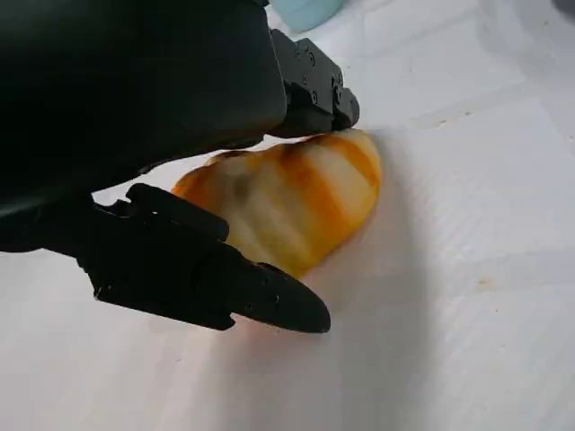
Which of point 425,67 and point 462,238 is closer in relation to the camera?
point 462,238

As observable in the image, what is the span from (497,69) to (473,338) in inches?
5.69

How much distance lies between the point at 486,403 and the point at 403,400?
0.023 metres

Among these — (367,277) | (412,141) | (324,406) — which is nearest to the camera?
(324,406)

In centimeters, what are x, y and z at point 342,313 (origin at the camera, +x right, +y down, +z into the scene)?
(2.0, 3.8, 13.7)

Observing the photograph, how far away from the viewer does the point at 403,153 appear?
17.6cm

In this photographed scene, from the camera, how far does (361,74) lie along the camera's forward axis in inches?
9.80

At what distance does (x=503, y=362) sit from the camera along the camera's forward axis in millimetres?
100

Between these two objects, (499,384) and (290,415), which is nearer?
(499,384)

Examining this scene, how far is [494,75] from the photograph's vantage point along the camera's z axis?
18.0 centimetres

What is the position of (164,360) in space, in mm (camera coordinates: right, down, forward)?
(-62, 70, 171)

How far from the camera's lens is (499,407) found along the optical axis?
9.5cm

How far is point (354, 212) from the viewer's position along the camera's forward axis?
0.148 m

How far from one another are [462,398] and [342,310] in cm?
5.1

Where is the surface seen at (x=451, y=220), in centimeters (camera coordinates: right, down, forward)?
(6.3, 0.1, 13.9)

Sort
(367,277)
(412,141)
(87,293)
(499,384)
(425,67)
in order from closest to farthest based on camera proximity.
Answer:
(499,384)
(367,277)
(412,141)
(425,67)
(87,293)

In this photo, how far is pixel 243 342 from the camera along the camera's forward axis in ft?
0.505

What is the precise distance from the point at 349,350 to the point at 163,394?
9.1 cm

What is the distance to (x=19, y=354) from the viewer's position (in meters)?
0.250

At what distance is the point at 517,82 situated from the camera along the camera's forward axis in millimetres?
168

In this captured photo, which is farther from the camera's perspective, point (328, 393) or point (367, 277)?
point (367, 277)

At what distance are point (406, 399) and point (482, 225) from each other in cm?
6.8

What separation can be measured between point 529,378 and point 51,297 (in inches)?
12.53
